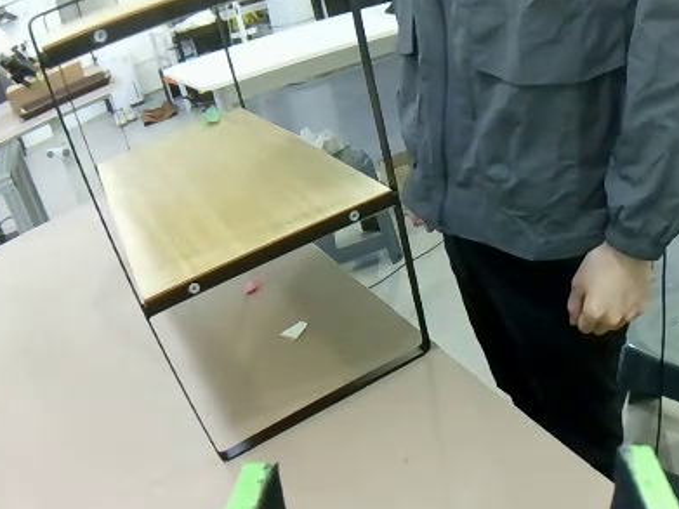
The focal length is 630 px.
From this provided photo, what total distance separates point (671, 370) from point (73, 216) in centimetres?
114.2

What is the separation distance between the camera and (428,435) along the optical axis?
0.469m

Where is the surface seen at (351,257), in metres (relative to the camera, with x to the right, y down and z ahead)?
(0.046, 0.013, 2.422)

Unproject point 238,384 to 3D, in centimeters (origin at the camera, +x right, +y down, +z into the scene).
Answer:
(-9.6, 12.1, 57.6)

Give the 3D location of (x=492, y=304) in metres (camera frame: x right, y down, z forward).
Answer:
(0.214, 0.070, 0.858)

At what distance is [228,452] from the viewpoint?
498 millimetres

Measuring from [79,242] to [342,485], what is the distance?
0.712 metres

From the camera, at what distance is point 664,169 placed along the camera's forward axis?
0.480 m

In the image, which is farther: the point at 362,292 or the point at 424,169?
the point at 424,169

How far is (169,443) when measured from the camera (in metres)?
0.528

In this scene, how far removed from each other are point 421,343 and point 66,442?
360 mm

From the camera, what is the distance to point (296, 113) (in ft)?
14.049

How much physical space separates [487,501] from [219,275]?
0.799 ft

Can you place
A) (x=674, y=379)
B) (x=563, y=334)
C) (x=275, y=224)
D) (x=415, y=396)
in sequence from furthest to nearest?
(x=674, y=379) → (x=563, y=334) → (x=415, y=396) → (x=275, y=224)

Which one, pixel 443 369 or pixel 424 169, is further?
pixel 424 169

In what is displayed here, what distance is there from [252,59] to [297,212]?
1.697m

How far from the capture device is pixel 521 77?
572mm

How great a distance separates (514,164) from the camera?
0.635 meters

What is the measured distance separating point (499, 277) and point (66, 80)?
6.884 ft

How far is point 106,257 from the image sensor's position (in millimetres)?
892

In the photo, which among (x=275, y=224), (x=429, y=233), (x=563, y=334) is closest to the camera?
(x=275, y=224)

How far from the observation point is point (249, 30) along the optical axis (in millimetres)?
5422

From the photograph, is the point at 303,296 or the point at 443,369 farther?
the point at 303,296
